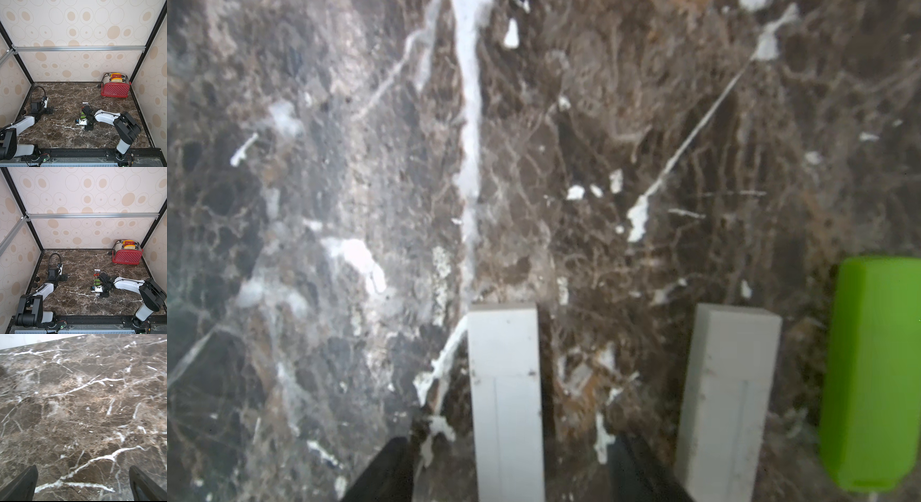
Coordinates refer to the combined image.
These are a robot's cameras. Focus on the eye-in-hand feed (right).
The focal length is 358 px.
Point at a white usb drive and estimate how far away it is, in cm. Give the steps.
Location: (505, 408)
Endpoints: (472, 418), (543, 412)
Span in pixels = √((543 − 472)² + (418 − 412)²) = 71 px
Real span ≈ 1.9 cm
Distance = focal length × real span ÷ span in pixels = 358 × 1.9 ÷ 71 = 9.6 cm
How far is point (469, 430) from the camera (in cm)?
10.1
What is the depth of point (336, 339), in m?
0.098
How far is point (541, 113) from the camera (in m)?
0.089
